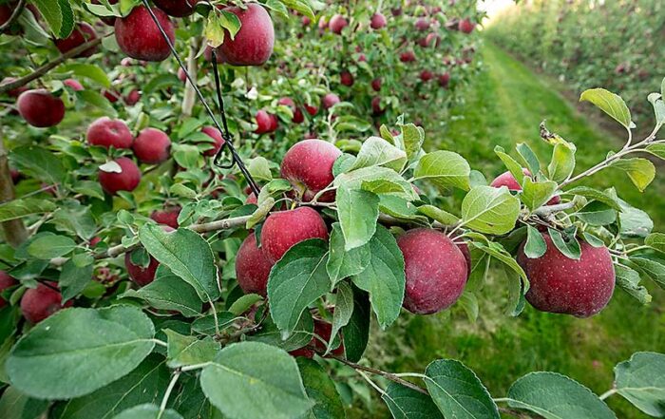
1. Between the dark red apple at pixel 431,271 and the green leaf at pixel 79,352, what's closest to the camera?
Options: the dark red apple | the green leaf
the green leaf
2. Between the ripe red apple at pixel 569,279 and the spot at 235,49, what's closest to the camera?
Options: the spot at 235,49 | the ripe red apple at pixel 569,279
the ripe red apple at pixel 569,279
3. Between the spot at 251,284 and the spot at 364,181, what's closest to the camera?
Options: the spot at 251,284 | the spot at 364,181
the spot at 364,181
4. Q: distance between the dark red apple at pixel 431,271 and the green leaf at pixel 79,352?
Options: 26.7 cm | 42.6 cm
26.7 cm
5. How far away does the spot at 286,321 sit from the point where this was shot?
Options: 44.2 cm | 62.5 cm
44.2 cm
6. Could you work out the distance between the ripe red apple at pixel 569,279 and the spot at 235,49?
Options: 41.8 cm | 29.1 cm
41.8 cm
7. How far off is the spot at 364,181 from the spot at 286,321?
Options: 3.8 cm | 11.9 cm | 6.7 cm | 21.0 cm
11.9 cm
